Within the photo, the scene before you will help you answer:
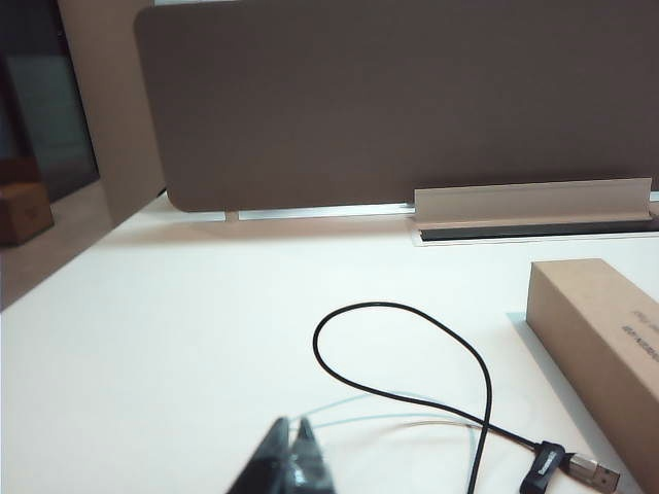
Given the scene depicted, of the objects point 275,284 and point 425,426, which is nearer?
point 425,426

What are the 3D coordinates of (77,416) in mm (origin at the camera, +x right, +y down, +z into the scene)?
(-210, 136, 379)

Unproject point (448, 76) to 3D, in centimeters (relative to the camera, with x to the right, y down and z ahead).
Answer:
(16.7, -26.1, 71.2)

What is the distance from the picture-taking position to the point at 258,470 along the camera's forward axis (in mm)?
80

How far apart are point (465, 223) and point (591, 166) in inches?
8.99

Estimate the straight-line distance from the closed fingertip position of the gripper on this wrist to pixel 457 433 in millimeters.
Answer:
281

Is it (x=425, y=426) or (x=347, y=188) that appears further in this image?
(x=347, y=188)

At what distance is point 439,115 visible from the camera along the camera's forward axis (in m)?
0.74

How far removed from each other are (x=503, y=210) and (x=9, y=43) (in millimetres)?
3282

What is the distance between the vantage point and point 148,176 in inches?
119.09

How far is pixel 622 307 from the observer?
1.197ft

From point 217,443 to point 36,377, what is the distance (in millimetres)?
211

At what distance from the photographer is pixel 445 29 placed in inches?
26.87

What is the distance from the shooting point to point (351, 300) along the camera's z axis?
1.761 feet

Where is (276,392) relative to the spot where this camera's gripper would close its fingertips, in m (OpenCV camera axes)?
(-0.043, 0.083, 0.297)

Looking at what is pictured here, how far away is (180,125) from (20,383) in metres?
0.47

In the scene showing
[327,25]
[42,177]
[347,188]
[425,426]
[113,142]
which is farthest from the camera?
[42,177]

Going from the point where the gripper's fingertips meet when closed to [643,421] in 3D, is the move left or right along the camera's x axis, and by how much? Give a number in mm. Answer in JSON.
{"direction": "right", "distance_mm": 194}

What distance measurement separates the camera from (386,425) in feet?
1.15

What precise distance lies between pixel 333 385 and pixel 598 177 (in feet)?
2.05

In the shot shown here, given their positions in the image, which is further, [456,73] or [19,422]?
[456,73]

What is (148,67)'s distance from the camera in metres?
0.73

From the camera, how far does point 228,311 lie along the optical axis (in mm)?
529

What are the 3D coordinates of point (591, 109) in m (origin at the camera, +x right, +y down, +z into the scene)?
(0.393, -0.215, 0.729)

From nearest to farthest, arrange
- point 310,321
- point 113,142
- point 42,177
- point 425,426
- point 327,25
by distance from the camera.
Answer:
point 425,426, point 310,321, point 327,25, point 113,142, point 42,177

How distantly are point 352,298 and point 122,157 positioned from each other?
2.92 meters

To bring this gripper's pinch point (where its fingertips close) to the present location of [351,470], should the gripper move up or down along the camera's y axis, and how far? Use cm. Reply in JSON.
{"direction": "down", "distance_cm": 11.1}
